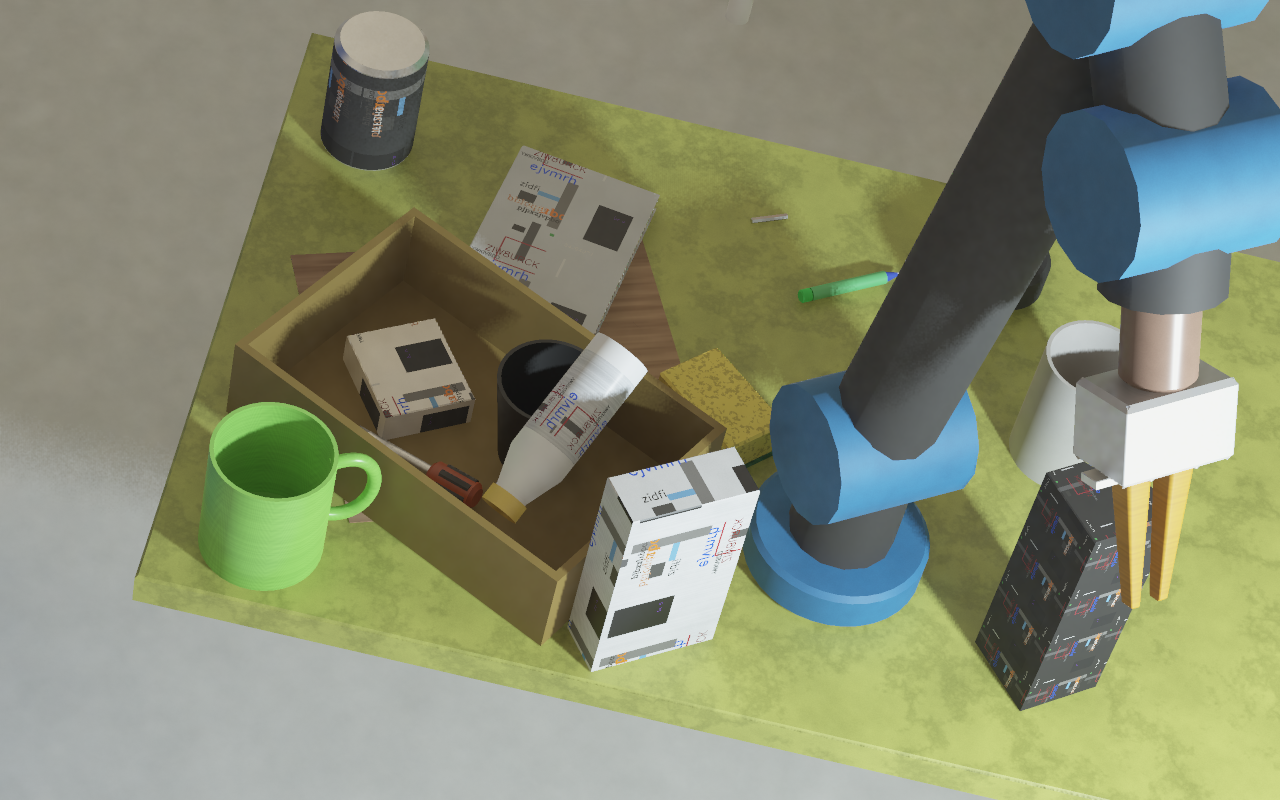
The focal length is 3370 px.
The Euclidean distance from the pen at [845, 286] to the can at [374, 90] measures 0.40 m.
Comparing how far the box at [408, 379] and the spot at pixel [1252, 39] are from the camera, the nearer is the box at [408, 379].
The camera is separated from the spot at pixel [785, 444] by 2.39 m.
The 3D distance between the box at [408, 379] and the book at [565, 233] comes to 0.22 m.
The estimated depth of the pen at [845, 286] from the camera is 2.66 m.
